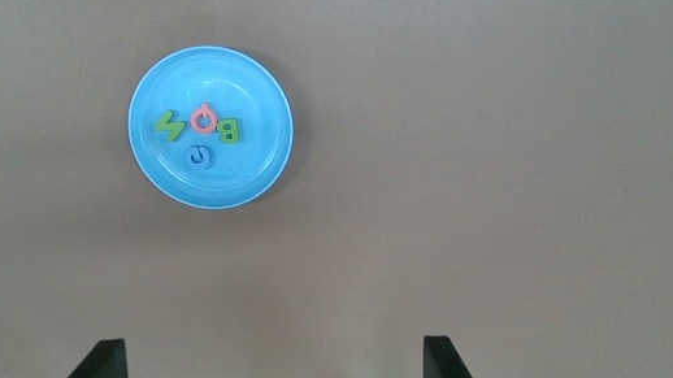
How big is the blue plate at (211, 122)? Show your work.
Actual size ≈ 19.7 cm
Edge pixels: (129, 127), (292, 127)
Size in the image = 292 - 129 = 163 px
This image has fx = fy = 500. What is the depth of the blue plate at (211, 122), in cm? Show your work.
Distance = focal length · actual size / size in the image = 500 · 19.7 / 163 = 60.4 cm
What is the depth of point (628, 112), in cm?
60.9
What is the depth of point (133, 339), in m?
0.701
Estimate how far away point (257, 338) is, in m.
0.695
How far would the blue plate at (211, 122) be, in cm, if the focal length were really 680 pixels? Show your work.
Distance = focal length · actual size / size in the image = 680 · 19.7 / 163 = 82.2 cm
